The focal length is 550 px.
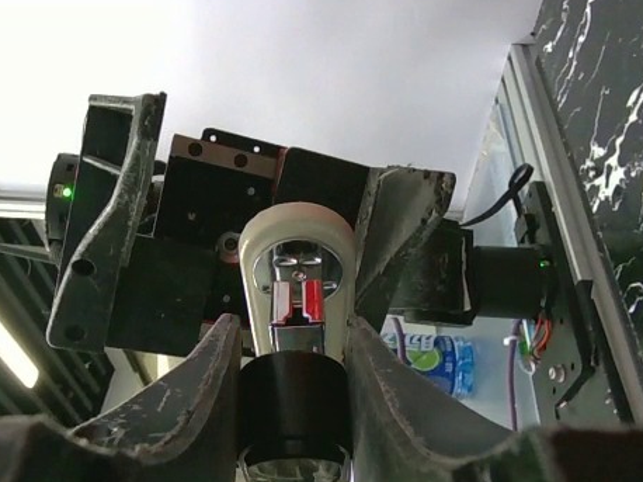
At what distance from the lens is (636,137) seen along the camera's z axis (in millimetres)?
362

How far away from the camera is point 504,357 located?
59.8cm

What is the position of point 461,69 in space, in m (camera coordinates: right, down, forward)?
(0.169, -0.207, 0.675)

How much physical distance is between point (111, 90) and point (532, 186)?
54.9 centimetres

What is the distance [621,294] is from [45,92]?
732mm

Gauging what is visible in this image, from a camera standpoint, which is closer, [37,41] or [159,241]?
[159,241]

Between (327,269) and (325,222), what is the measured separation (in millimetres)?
17

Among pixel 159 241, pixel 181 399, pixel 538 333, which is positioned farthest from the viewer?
pixel 538 333

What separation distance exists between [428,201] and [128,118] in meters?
0.113

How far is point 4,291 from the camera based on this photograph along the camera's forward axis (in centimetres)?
290.4

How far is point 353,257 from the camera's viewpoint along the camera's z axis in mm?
177

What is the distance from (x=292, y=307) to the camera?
159 millimetres

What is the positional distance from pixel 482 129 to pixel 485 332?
26.8 centimetres

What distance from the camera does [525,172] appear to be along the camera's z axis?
484 mm

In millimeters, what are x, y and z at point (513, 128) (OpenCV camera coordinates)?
(214, -125, 623)

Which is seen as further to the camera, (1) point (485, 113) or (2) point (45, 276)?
(2) point (45, 276)

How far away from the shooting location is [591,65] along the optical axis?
43.7 centimetres

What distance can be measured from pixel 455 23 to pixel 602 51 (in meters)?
0.241

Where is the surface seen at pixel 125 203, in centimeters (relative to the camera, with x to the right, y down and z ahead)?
(-6.2, -1.2, 17.2)

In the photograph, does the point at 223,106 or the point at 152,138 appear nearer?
the point at 152,138

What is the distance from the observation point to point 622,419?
0.356 m

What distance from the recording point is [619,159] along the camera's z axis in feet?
1.258

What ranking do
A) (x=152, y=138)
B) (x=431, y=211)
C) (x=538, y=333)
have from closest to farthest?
(x=152, y=138), (x=431, y=211), (x=538, y=333)
